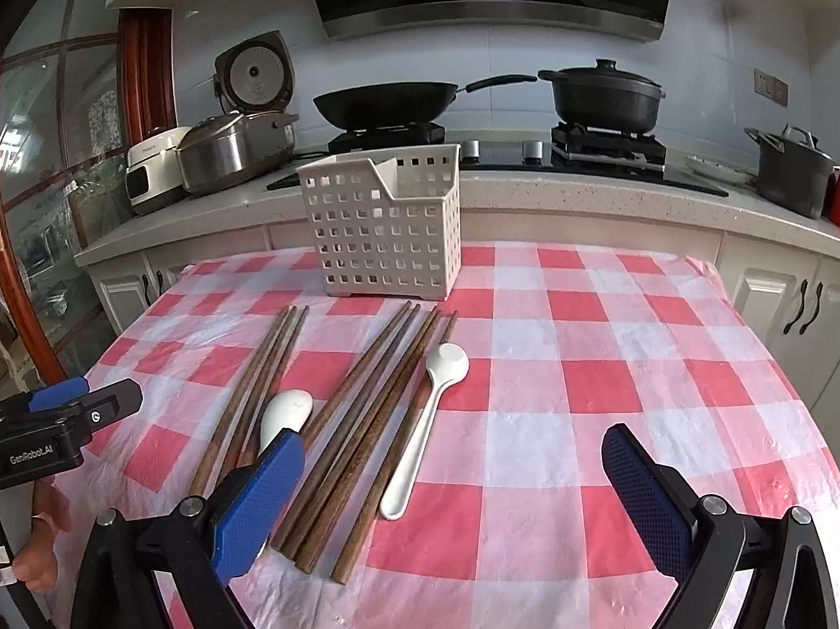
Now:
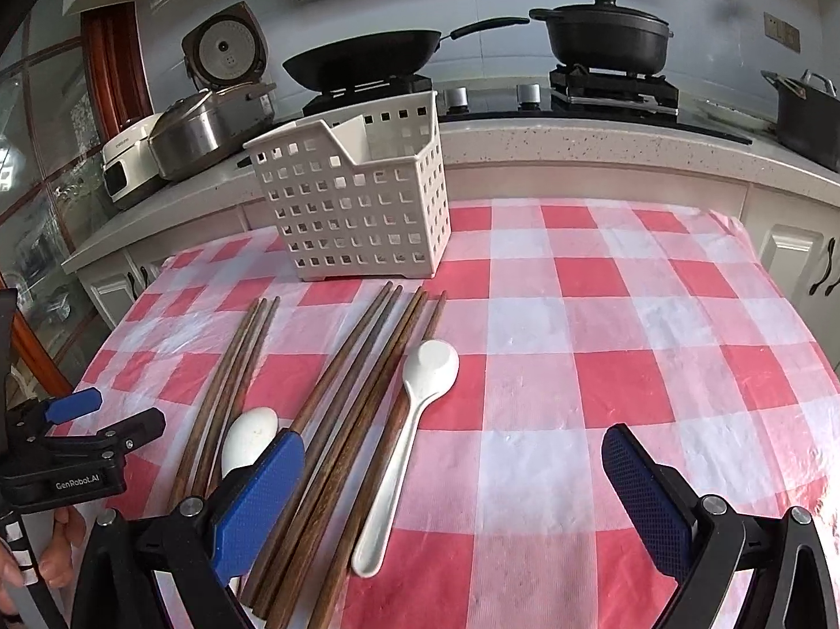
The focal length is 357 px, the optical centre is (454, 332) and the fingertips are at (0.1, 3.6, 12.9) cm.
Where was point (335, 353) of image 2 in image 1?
[363, 352]
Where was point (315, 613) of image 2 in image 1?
[344, 551]
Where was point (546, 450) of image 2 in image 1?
[540, 426]
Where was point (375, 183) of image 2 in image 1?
[407, 216]
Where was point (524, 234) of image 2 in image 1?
[522, 270]
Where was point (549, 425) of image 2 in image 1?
[541, 410]
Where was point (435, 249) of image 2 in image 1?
[450, 277]
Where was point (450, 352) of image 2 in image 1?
[463, 353]
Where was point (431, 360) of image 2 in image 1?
[449, 356]
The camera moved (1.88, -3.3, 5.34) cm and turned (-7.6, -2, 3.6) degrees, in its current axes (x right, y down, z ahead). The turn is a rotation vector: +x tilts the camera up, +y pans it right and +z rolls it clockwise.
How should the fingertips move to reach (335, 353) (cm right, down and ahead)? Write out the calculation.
Same point in image 1: (363, 352)
Lens distortion: small
With the camera's turn undone = (363, 352) rotated by (7.6, 2, -3.6) degrees = (376, 310)
Shift in y = 310 − 353 = -43 px
Pixels from centre = 310 − 332 = -22 px
Depth = (focal length × move down − pixels from centre × move ahead) ÷ shift = (357 × (-3.3) − (-22) × 5.34) ÷ (-43) = (-1178.1 − (-117.48)) ÷ (-43) = -1060.62 ÷ (-43) = 24.7 cm
Right of the camera ≈ -8.6 cm
Down from the camera ≈ 1.5 cm
From the fingertips = (right, down, depth) − fingertips = (-8.6, 1.5, 24.7) − (0.1, 3.6, 12.9) = (-8.7, -2.1, 11.8) cm
Is that point where the fingertips would close? no
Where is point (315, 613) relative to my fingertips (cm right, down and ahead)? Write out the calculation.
Same point in image 1: (344, 551)
Lens distortion: too large to triangulate
Depth ≈ 11.4 cm
Right of the camera ≈ -6.3 cm
Down from the camera ≈ 12.7 cm
From the fingertips = (right, down, depth) − fingertips = (-6.3, 12.7, 11.4) − (0.1, 3.6, 12.9) = (-6.4, 9.1, -1.5) cm
Is that point where the fingertips would close? no
